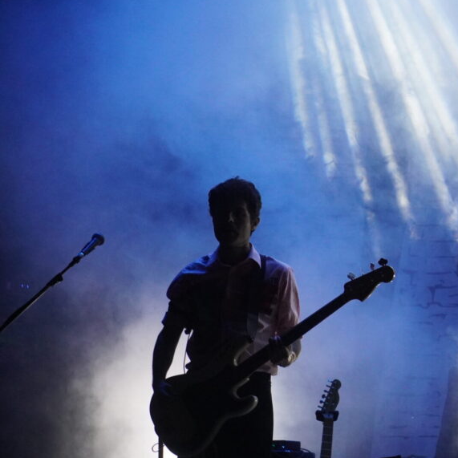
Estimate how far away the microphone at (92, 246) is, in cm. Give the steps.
Opposite edges: (100, 234), (81, 257)
Actual size parallel to the image plane ≈ 12.0 cm
Size in pixels = sqrt((100 - 81)^2 + (257 - 234)^2) = 30 px
Focal length ≈ 5270 px
Distance = focal length * actual size / size in pixels = 5270 * 12.0 / 30 = 2108.0 cm
